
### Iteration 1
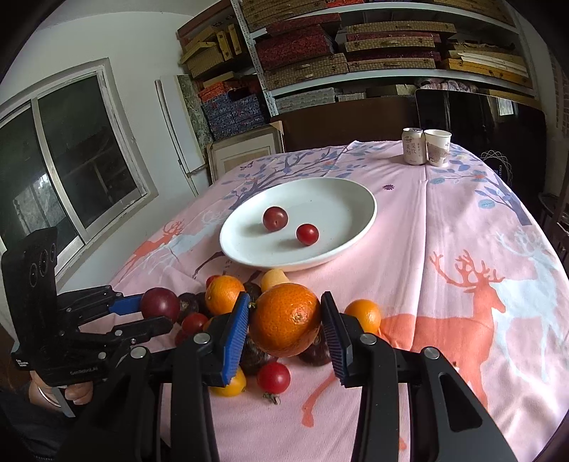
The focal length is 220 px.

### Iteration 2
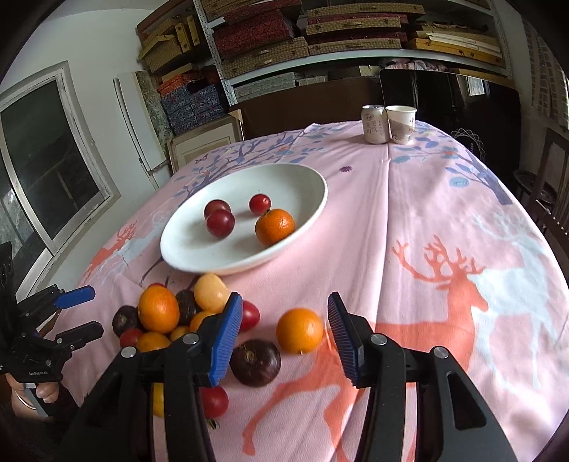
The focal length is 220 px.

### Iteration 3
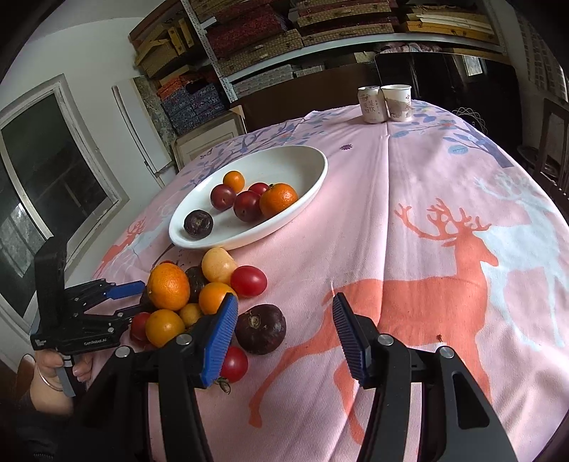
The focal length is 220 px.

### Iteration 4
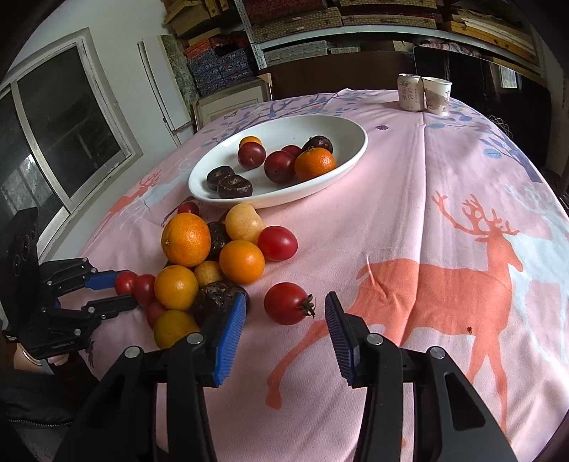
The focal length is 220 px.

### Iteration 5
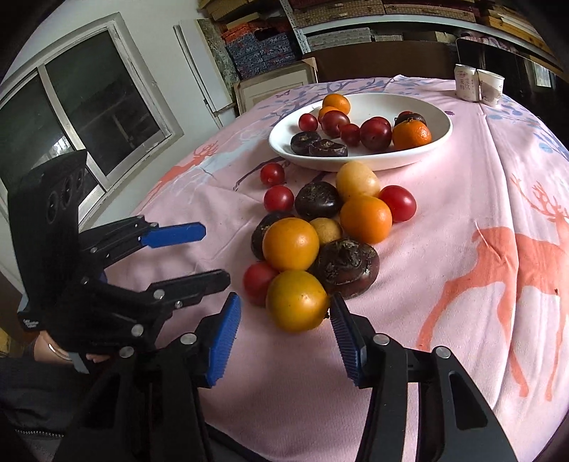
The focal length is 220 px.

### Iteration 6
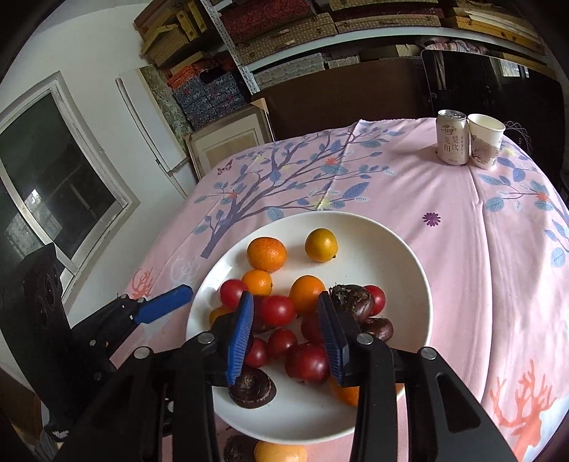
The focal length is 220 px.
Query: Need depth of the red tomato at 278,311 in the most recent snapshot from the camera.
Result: approximately 7.2 inches
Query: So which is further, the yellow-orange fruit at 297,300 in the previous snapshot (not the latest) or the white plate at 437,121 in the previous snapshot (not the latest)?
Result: the white plate
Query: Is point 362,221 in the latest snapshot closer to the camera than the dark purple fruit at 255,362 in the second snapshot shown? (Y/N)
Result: N
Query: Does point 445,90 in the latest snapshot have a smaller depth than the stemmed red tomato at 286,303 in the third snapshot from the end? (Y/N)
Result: N
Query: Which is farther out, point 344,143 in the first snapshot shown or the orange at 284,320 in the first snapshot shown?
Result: point 344,143 in the first snapshot shown
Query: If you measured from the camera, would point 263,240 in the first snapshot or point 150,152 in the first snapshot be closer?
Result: point 263,240 in the first snapshot
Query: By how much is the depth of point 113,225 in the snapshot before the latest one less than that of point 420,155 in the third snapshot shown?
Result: 4.4 inches
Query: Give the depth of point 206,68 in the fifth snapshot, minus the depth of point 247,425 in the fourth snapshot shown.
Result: 40.8 inches
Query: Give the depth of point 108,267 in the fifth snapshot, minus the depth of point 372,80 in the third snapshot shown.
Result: -24.6 inches
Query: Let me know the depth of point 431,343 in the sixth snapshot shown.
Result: approximately 6.0 inches
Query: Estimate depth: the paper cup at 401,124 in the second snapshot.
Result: approximately 15.1 inches
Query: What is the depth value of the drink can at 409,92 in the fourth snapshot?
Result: approximately 13.7 inches
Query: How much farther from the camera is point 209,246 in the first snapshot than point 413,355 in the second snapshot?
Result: 13.4 inches
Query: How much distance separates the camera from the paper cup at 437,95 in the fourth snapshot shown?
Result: approximately 12.1 inches
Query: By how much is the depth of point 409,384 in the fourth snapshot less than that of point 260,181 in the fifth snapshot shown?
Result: 7.4 inches
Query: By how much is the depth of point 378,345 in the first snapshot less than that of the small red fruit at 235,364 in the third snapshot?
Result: 2.3 inches
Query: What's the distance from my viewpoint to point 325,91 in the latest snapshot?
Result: approximately 35.8 inches
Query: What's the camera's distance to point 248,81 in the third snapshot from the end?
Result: approximately 44.0 inches
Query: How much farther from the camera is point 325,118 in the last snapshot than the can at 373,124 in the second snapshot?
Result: 23.3 inches
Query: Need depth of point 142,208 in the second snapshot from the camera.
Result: approximately 20.8 inches
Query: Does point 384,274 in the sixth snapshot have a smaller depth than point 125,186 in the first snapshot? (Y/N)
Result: Y
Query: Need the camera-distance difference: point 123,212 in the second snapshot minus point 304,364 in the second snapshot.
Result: approximately 39.8 inches
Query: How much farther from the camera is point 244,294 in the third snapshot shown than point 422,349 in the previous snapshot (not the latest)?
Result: 3.9 inches
